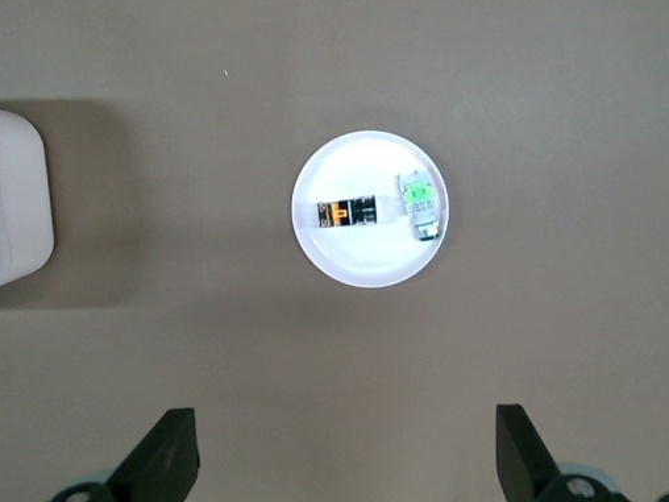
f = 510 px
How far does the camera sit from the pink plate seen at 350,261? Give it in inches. around 24.4 inches
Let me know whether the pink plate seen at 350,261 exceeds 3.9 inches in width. yes
